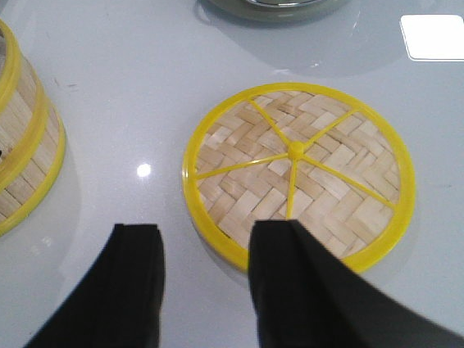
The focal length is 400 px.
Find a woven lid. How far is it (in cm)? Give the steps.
Pixel: (302, 151)
Edge pixels: (183, 175), (413, 178)
Size in the image = sqrt((413 - 183)^2 + (178 - 175)^2) = 230 px
Real size: about 21.6 cm
Distance from the camera = focal length * real size / size in the image = 400 * 21.6 / 230 = 37.6 cm
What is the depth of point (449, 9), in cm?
53.4
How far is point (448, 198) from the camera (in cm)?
38.8
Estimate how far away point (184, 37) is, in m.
0.544
